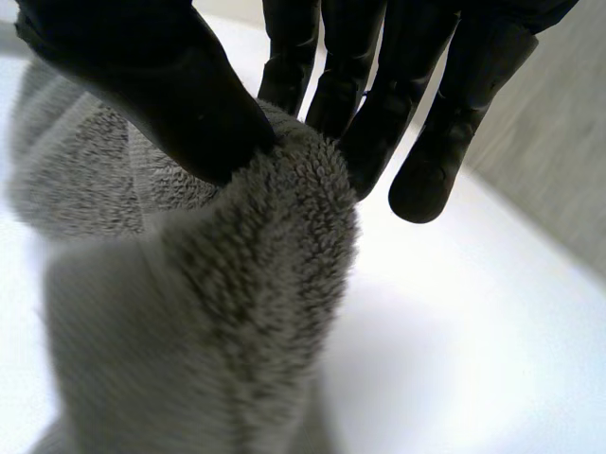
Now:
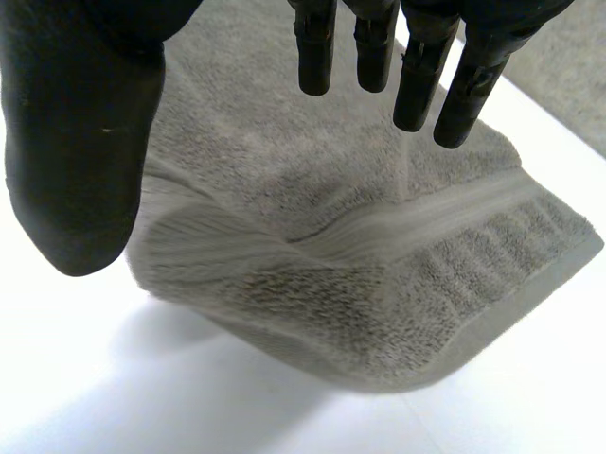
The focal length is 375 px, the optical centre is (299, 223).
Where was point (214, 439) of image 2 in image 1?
out of view
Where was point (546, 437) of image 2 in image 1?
out of view
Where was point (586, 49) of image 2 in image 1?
[572, 205]
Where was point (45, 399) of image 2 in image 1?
out of view
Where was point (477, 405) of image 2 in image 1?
out of view
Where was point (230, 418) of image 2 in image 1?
out of view
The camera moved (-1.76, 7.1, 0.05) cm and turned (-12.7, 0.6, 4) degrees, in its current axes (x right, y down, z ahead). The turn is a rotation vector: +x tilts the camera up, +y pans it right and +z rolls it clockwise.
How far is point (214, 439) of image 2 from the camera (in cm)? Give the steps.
Same point in image 1: out of view, so can't triangulate
Estimated depth ~ 14.0 cm
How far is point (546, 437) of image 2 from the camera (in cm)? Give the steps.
Same point in image 1: out of view, so can't triangulate
Estimated depth ~ 19.4 cm
